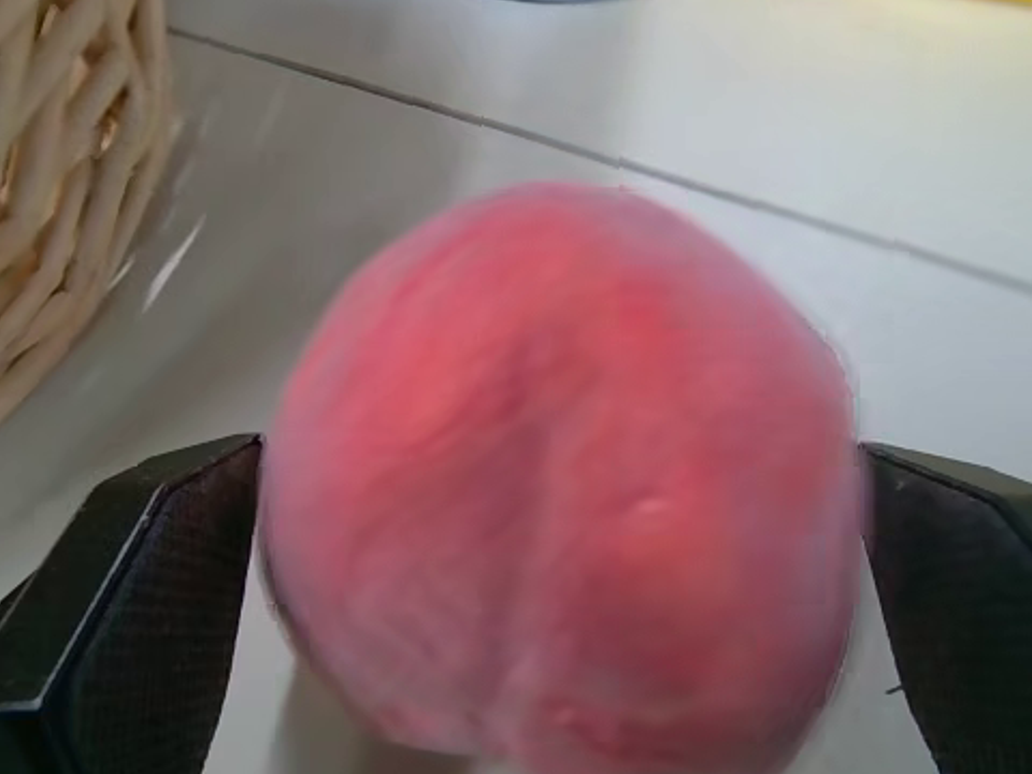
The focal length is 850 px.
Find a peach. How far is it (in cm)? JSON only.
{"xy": [564, 497], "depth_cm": 6.8}
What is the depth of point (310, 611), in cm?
8.1
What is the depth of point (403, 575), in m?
0.073
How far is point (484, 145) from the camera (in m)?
0.182
